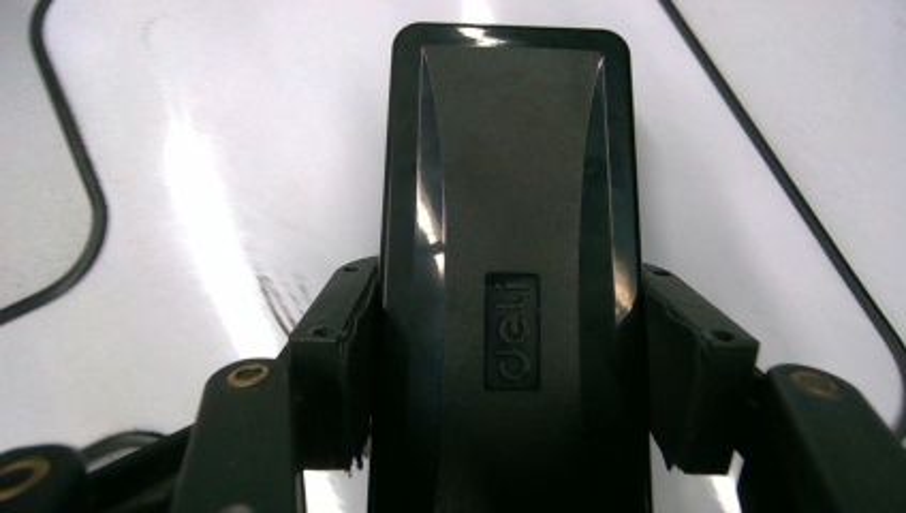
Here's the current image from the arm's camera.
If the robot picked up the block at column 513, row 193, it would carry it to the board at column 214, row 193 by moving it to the left in the frame.
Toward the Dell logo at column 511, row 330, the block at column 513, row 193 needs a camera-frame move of 0.1 centimeters left, 2.3 centimeters down and 0.4 centimeters back.
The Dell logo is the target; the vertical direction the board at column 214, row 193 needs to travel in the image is down.
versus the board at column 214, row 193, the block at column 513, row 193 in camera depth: closer
